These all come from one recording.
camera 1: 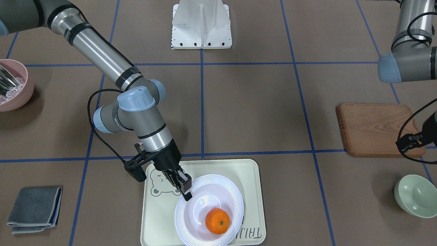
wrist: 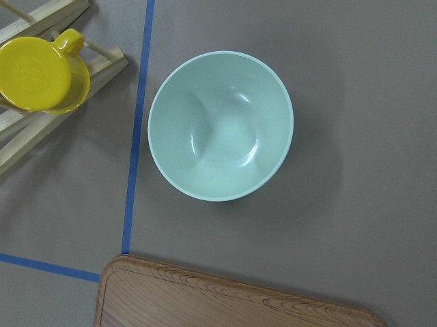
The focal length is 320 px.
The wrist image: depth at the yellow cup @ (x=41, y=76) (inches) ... 11.4
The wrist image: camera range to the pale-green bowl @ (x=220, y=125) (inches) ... 13.2
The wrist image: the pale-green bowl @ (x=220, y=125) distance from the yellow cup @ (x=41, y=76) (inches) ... 6.9
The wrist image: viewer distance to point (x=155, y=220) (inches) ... 14.0
